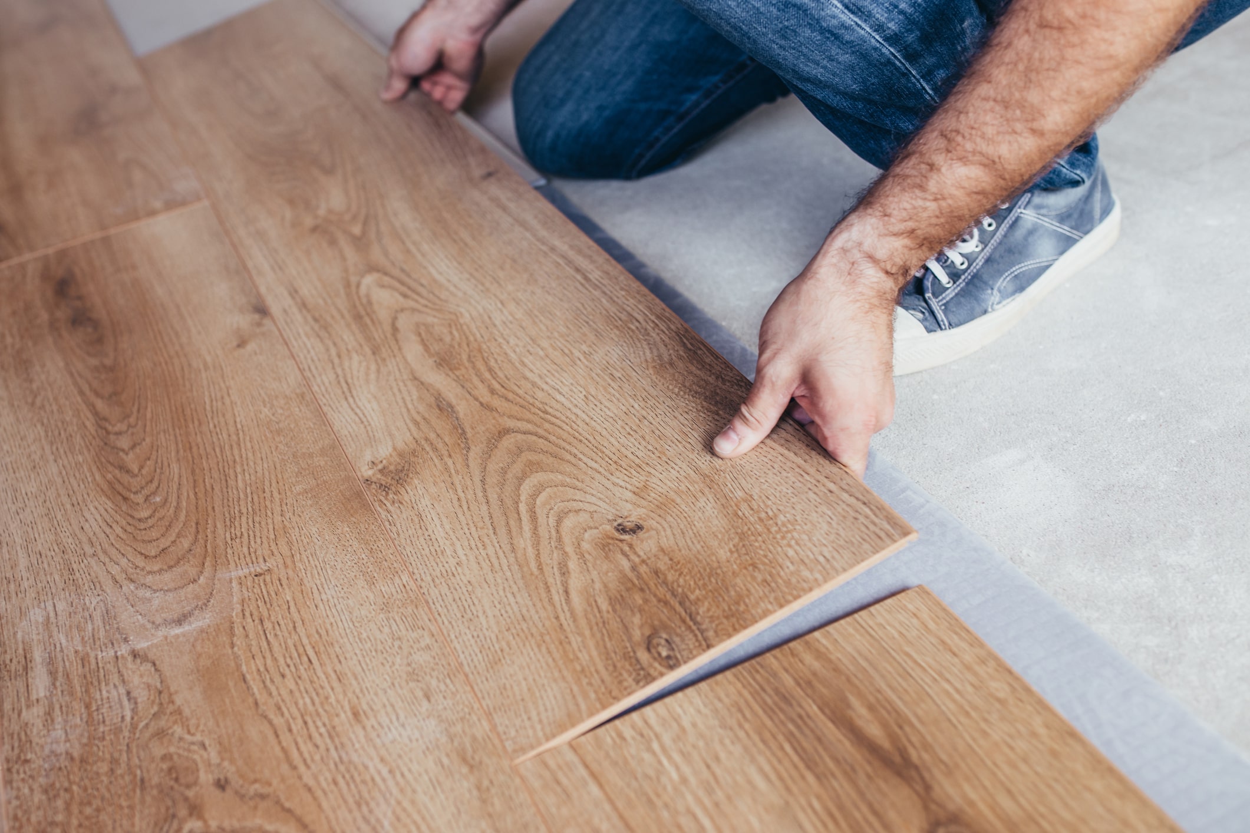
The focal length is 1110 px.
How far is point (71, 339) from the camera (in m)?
0.966
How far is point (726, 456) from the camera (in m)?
0.770
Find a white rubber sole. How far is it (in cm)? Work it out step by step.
Location: (1006, 313)
Endpoints: (896, 375), (1119, 230)
Apparent size = √((1119 - 896)² + (375 - 230)²) = 266 px
Real size ≈ 21.8 cm
Depth = focal length · real size / apparent size = 1110 · 21.8 / 266 = 91.0 cm
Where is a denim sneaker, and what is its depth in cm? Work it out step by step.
Location: (1001, 273)
Endpoints: (894, 352), (1109, 190)
Apparent size = √((1109 - 894)² + (352 - 190)²) = 269 px
Real size ≈ 22.2 cm
Depth = focal length · real size / apparent size = 1110 · 22.2 / 269 = 91.6 cm
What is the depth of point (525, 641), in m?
0.693
